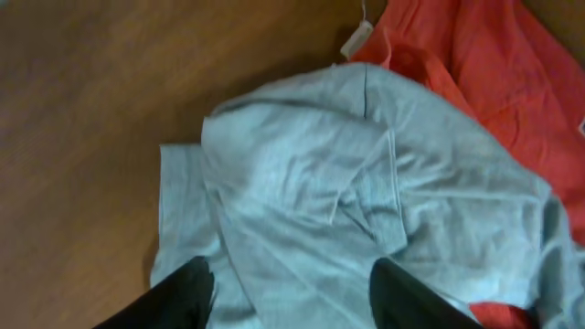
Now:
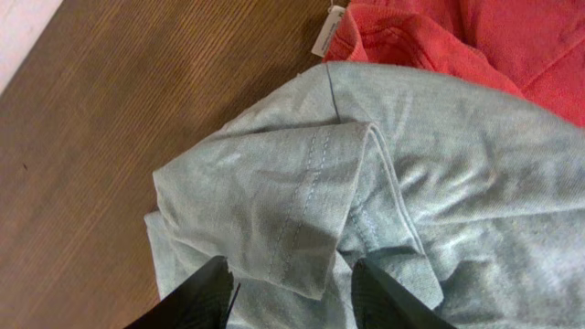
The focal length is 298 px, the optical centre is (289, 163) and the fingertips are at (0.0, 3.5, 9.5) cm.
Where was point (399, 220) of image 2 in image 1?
[390, 186]
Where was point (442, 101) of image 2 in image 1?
[434, 114]
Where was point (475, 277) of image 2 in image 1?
[429, 234]
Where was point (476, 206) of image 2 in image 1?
[440, 187]
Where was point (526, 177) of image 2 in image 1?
[473, 175]
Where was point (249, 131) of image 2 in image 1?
[291, 99]
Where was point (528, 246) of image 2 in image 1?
[464, 217]
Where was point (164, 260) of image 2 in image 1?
[173, 189]
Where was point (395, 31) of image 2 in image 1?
[409, 57]
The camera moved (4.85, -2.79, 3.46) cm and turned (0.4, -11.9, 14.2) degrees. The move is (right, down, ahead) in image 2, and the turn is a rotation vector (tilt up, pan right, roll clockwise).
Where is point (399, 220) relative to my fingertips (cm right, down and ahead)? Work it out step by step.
In image 1: (390, 186)
Lens distortion: small
Without the rotation = (390, 186) rotated by (-0.4, 11.9, -14.2) degrees = (468, 154)
Parallax in x = 468 − 399 = 69 px
Pixels from centre = 468 − 289 = 179 px
Depth = (focal length × move right − pixels from centre × move ahead) ÷ parallax = (298 × 4.85 − 179 × 3.46) ÷ 69 = (1445.3 − 619.34) ÷ 69 = 825.96 ÷ 69 = 12.0 cm
Right of the camera = (x − centre x) × depth ÷ focal length = (399 − 289) × 12.0 ÷ 298 = 4.4 cm
Down from the camera = (y − centre y) × depth ÷ focal length = (220 − 163) × 12.0 ÷ 298 = 2.3 cm
From the fingertips = (right, down, depth) − fingertips = (4.4, 2.3, 12.0) − (0.0, 3.5, 9.5) = (4.4, -1.2, 2.5) cm
Would closing now pinch that exact spot? no
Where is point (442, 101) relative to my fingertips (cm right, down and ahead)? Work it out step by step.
In image 1: (434, 114)
Lens distortion: small
Without the rotation = (434, 114) rotated by (-0.4, 11.9, -14.2) degrees = (500, 63)
Parallax in x = 500 − 442 = 58 px
Pixels from centre = 500 − 289 = 211 px
Depth = (focal length × move right − pixels from centre × move ahead) ÷ parallax = (298 × 4.85 − 211 × 3.46) ÷ 58 = (1445.3 − 730.06) ÷ 58 = 715.24 ÷ 58 = 12.3 cm
Right of the camera = (x − centre x) × depth ÷ focal length = (442 − 289) × 12.3 ÷ 298 = 6.3 cm
Down from the camera = (y − centre y) × depth ÷ focal length = (101 − 163) × 12.3 ÷ 298 = -2.6 cm
From the fingertips = (right, down, depth) − fingertips = (6.3, -2.6, 12.3) − (0.0, 3.5, 9.5) = (6.3, -6.1, 2.8) cm
Would closing now pinch that exact spot? no
